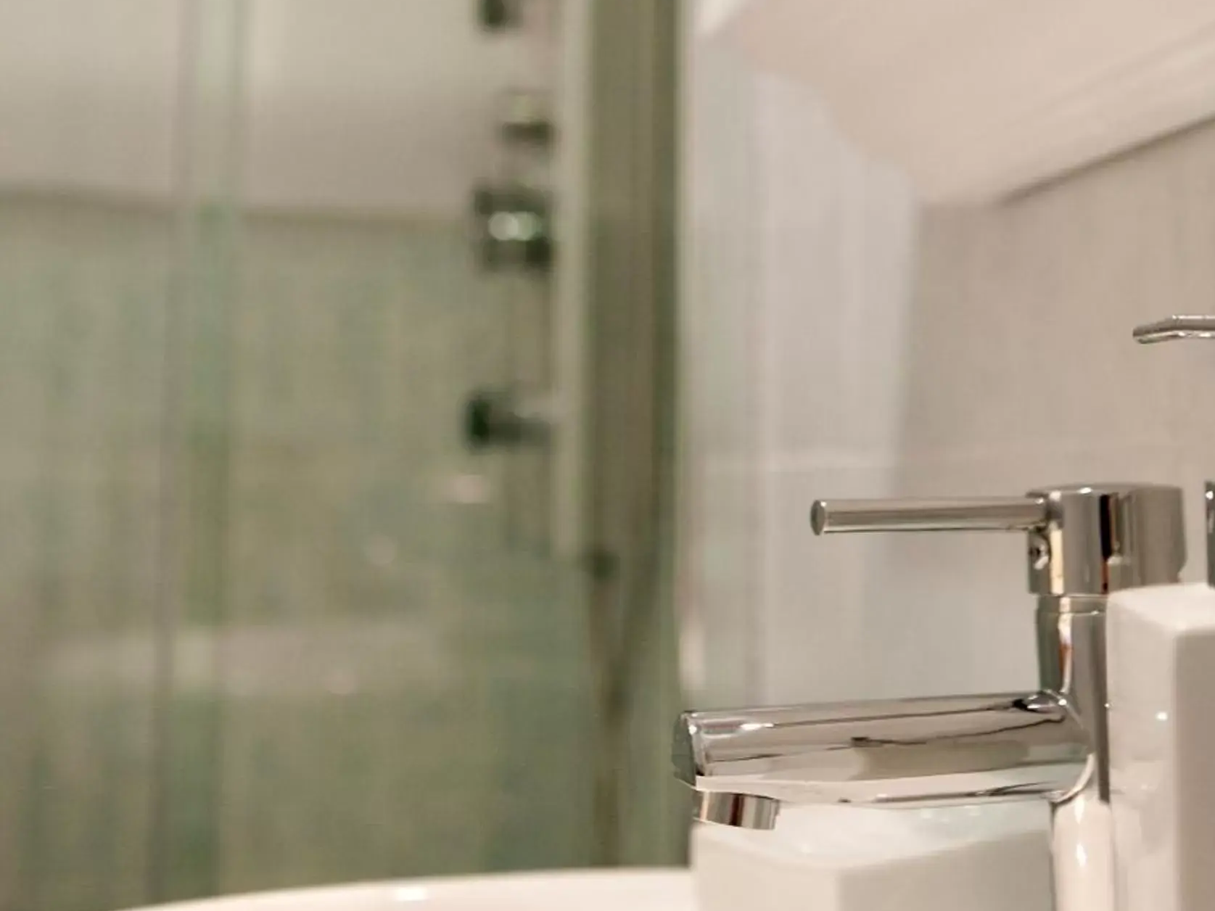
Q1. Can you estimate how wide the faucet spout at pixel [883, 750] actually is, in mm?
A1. 24

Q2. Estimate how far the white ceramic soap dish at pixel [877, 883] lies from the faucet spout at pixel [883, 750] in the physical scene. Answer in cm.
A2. 7.8

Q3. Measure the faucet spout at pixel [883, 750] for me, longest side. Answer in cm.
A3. 10.5

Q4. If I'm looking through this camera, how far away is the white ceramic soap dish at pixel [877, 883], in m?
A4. 0.774

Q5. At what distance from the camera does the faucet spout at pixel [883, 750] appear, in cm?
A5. 71.3

